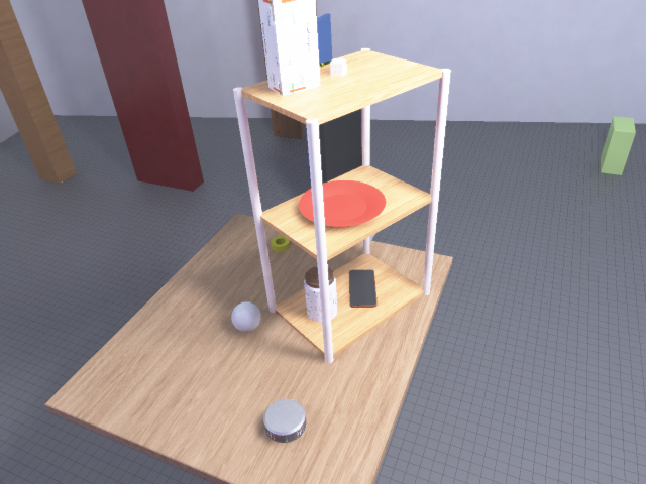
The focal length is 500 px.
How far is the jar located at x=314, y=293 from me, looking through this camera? 1.20 meters
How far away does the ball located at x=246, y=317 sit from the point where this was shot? 1.22 meters
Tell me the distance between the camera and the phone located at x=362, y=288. 1.34 meters
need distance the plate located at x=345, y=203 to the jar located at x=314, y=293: 0.23 meters
